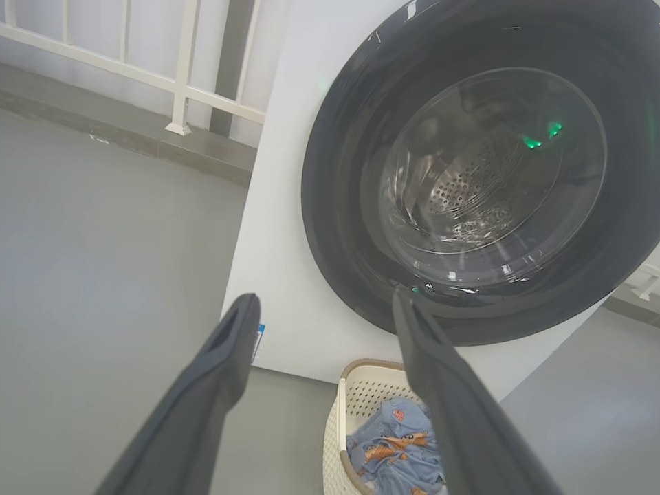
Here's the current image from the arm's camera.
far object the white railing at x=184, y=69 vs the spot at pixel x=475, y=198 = the white railing at x=184, y=69
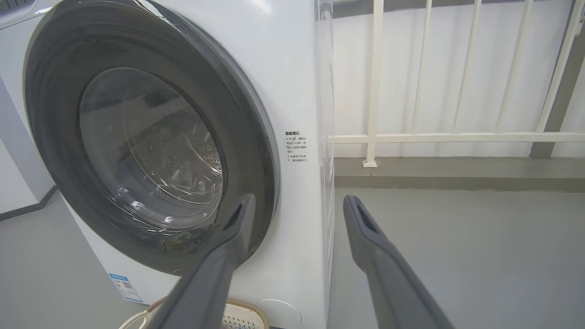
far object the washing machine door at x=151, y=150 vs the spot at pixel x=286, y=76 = the washing machine door at x=151, y=150
